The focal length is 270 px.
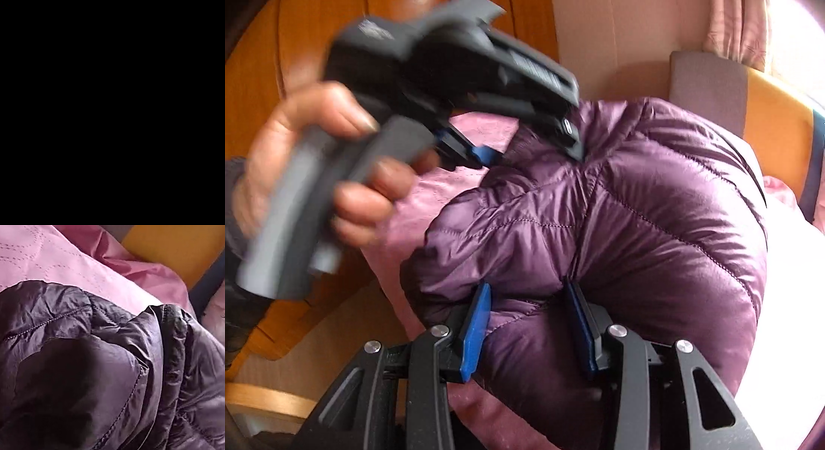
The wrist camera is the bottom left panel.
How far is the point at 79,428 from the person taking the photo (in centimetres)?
8.6

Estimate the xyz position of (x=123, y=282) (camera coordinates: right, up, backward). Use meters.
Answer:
(0.023, 0.101, -0.478)

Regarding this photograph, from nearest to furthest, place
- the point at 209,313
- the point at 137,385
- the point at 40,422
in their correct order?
the point at 40,422, the point at 137,385, the point at 209,313

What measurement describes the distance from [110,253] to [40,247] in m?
0.585

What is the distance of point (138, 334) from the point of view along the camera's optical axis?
5.08 inches

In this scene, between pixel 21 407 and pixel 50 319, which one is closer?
pixel 21 407

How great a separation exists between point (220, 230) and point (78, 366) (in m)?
1.164

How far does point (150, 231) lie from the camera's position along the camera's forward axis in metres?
0.991

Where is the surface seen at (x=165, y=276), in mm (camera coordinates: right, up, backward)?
(216, 244, -1016)

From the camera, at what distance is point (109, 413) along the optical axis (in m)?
0.095

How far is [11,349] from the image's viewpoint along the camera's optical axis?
122 mm

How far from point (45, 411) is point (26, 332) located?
0.179 ft

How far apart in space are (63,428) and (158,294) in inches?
36.19

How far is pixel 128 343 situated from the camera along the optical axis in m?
0.121

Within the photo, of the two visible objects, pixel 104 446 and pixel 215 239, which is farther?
pixel 215 239

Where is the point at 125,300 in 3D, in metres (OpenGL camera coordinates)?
(0.022, 0.061, -0.439)

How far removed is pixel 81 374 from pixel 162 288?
3.058 feet

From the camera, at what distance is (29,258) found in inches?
13.46

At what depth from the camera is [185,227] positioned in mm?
1000

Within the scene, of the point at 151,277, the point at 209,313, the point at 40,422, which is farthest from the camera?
the point at 209,313

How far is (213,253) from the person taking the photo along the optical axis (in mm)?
1076

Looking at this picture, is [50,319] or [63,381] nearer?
[63,381]

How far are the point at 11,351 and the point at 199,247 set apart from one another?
1102mm
